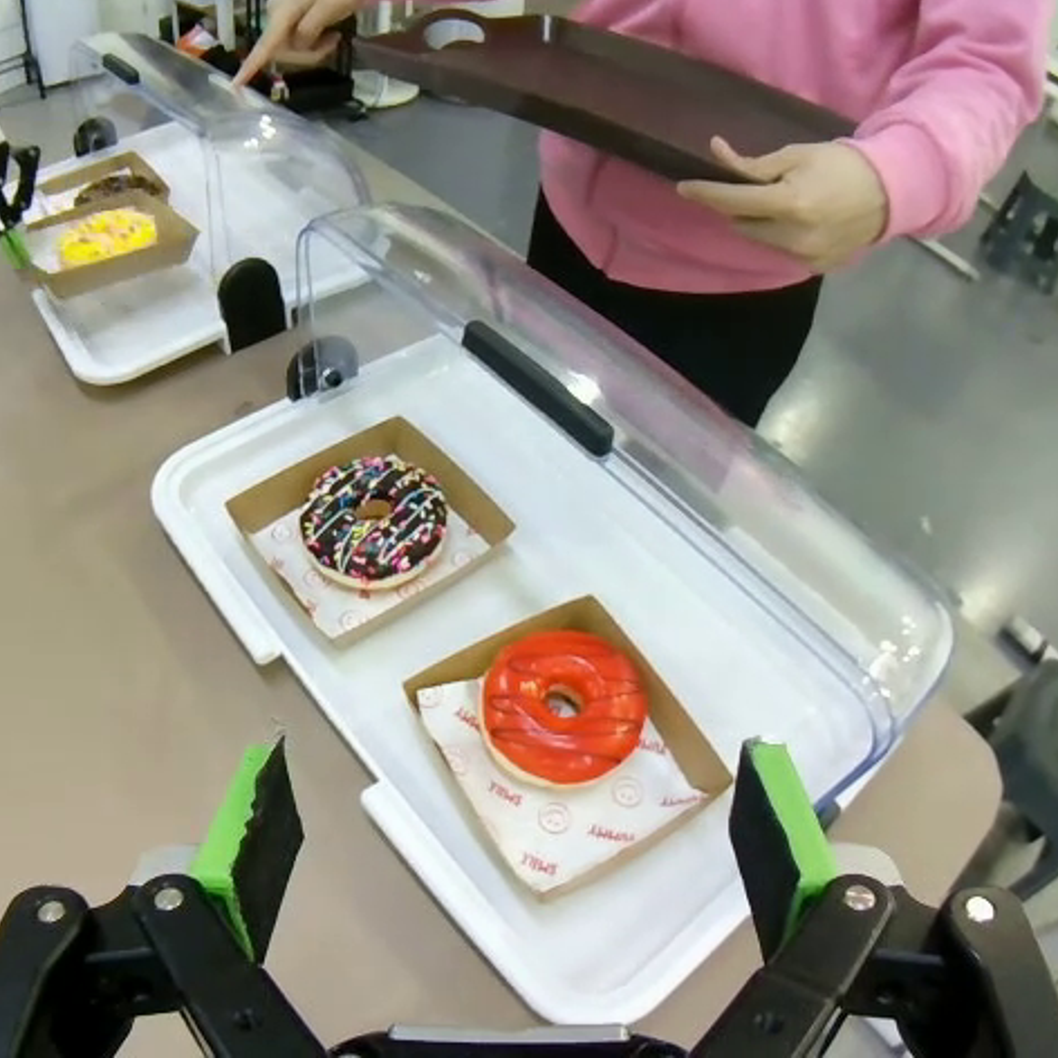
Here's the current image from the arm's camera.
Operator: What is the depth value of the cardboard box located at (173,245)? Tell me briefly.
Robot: Measured from the camera, the cardboard box located at (173,245) is 0.640 m away.
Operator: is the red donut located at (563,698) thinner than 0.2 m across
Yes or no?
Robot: yes
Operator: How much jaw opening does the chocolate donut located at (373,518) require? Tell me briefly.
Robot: The breadth of the chocolate donut located at (373,518) is about 0.091 m.
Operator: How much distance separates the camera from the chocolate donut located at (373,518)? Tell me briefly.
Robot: The distance between the lens and the chocolate donut located at (373,518) is 0.502 m.
